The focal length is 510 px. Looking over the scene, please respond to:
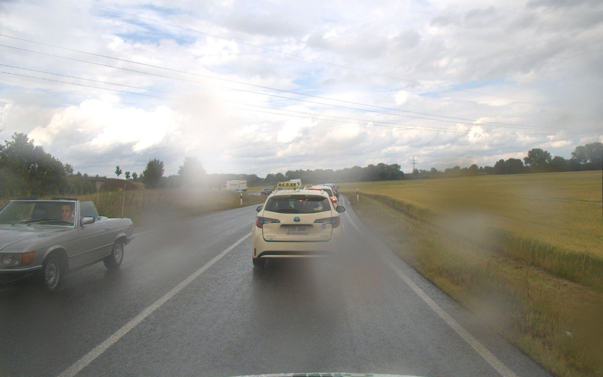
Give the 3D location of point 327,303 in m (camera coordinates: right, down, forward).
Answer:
(0.35, 1.91, 8.62)

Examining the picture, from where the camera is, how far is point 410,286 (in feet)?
25.7

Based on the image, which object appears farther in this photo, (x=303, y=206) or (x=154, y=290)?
(x=303, y=206)

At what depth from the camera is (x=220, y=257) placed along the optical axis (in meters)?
11.2

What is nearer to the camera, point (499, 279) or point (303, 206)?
point (499, 279)

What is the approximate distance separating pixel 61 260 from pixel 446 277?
6052 mm

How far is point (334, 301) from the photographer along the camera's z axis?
8.66 metres

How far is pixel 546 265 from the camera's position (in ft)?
43.8

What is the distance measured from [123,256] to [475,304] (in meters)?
6.58

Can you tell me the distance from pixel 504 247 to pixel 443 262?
7.52 metres

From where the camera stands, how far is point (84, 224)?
8581 mm

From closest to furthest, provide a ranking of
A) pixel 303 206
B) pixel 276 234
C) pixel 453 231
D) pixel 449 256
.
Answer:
pixel 276 234
pixel 303 206
pixel 449 256
pixel 453 231

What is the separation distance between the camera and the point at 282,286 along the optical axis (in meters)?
8.02

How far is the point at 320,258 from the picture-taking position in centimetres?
865

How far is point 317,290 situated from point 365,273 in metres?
1.63

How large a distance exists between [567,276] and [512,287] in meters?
5.17

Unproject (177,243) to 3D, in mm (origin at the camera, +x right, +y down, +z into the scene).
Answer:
(-3550, 1512, 13955)

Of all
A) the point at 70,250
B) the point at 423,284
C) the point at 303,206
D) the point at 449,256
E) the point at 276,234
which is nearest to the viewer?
the point at 70,250

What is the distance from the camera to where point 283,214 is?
28.8 ft

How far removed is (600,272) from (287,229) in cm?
724

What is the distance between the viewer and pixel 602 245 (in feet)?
44.2

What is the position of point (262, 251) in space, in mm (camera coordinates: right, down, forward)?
(-757, 1088, 8715)

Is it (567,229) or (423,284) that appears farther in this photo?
(567,229)
